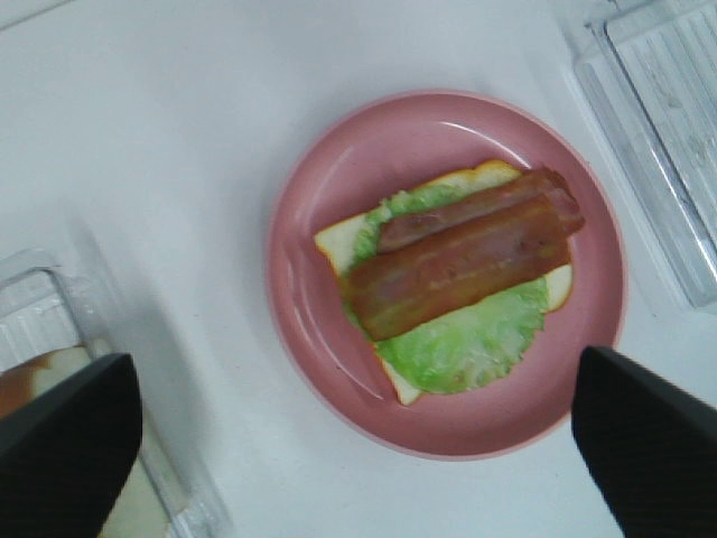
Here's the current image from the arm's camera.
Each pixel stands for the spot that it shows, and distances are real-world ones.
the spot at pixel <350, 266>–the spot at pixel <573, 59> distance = 20.1 cm.
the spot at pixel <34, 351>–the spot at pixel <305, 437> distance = 16.6 cm.
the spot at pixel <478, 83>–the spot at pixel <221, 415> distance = 26.0 cm.
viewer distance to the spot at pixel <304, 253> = 33.3 cm.
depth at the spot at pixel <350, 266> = 31.1 cm.
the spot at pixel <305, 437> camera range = 33.1 cm.
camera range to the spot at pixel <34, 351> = 32.4 cm.
